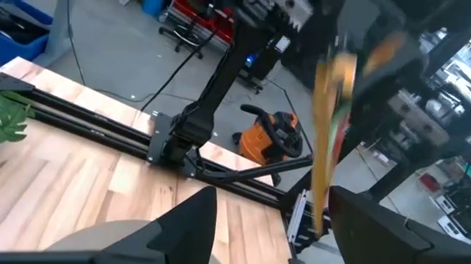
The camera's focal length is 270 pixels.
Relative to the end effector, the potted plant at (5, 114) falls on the left.
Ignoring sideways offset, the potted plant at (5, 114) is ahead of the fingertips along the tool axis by 272 mm.
